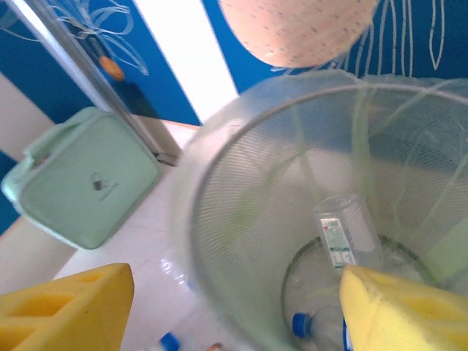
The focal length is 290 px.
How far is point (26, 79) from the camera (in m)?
0.567
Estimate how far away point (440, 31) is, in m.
0.245
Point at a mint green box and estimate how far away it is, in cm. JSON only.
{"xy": [86, 173], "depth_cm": 57.4}
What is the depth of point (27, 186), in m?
0.496
